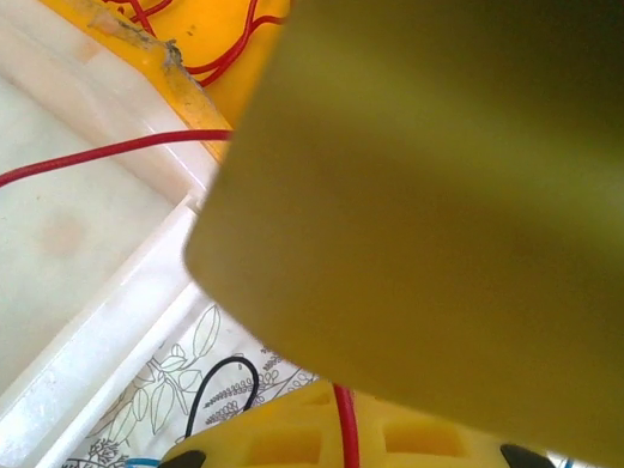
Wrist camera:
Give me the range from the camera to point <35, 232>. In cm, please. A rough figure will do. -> 19 cm
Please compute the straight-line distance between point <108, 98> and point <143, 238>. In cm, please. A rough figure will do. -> 7 cm
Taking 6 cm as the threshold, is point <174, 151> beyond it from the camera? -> yes
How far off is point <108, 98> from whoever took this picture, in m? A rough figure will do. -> 0.14 m
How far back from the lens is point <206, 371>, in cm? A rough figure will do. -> 18 cm
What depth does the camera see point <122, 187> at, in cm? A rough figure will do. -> 20 cm
